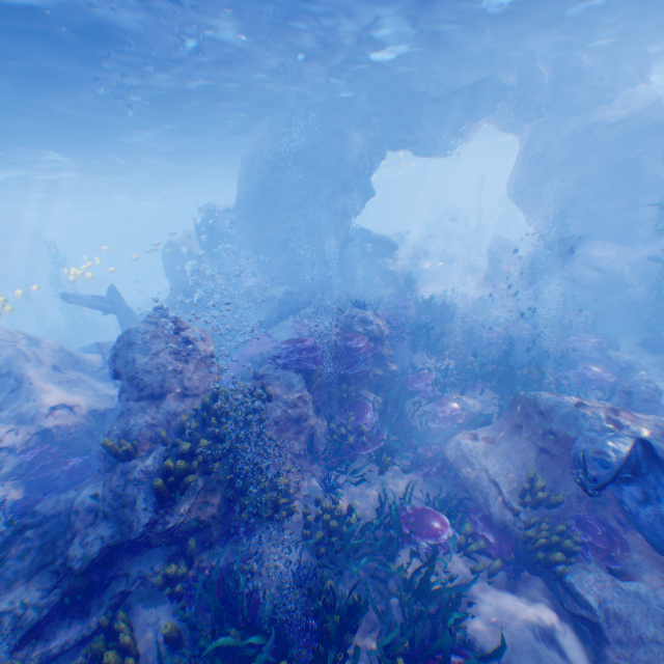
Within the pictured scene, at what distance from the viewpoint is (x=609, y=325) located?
51.6 feet

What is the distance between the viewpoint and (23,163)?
77.4ft

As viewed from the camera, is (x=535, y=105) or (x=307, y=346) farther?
(x=535, y=105)

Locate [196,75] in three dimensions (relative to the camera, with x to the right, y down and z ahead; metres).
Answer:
(-5.75, -10.91, 14.11)

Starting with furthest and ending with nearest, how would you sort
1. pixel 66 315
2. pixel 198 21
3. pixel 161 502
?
pixel 66 315 > pixel 198 21 > pixel 161 502

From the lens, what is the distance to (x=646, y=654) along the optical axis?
4559 millimetres

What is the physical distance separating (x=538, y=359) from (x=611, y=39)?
1664cm

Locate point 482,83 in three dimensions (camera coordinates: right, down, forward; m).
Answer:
(7.48, -12.31, 16.45)

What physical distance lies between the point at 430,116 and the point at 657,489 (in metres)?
21.4

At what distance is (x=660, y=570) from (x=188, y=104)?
23118 millimetres

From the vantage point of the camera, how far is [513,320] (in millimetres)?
16328

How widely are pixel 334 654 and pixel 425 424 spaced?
19.2ft

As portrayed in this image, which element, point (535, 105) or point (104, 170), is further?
point (104, 170)

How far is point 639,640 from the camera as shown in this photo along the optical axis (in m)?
4.67

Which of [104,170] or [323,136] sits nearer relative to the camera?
[323,136]

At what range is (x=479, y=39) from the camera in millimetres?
14305

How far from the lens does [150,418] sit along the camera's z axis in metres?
6.66

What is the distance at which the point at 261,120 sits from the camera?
20938 millimetres

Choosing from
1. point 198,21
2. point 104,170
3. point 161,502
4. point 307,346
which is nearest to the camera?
point 161,502

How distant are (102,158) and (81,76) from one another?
568 inches

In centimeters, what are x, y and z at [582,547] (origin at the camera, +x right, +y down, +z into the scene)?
(434, 373, 575)

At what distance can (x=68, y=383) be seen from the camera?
1131cm

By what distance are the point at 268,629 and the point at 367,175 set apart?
21.4 metres
